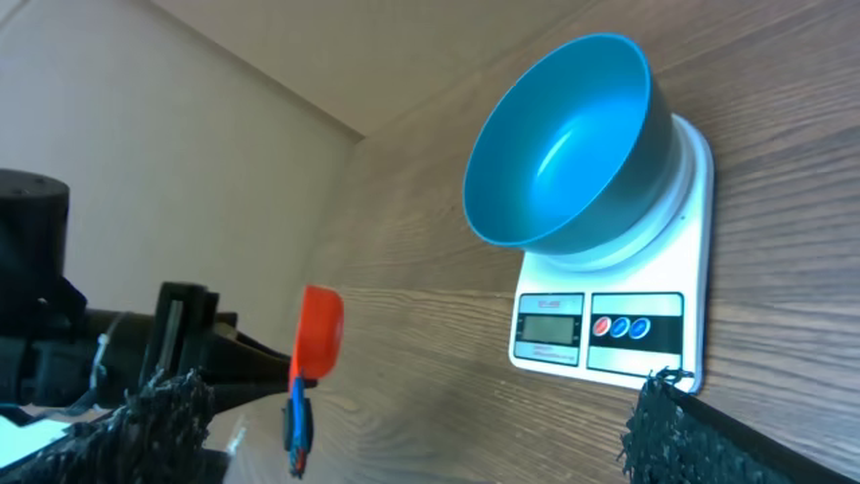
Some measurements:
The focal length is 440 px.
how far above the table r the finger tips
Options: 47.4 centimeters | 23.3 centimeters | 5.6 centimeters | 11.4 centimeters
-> 23.3 centimeters
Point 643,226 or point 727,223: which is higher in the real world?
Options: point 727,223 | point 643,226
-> point 643,226
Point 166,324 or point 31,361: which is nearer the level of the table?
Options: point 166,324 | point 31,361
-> point 166,324
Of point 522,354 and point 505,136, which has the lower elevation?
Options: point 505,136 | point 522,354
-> point 522,354
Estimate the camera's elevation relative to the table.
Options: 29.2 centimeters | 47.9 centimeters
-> 29.2 centimeters
